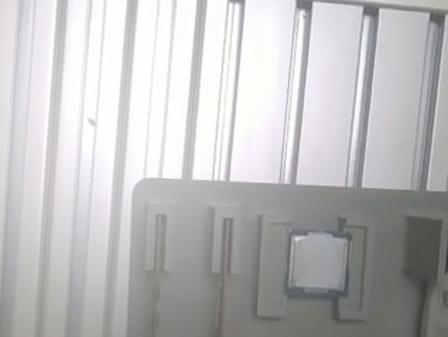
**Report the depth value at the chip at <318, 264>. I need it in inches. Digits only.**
12.3

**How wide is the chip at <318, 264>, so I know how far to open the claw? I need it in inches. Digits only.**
1.3

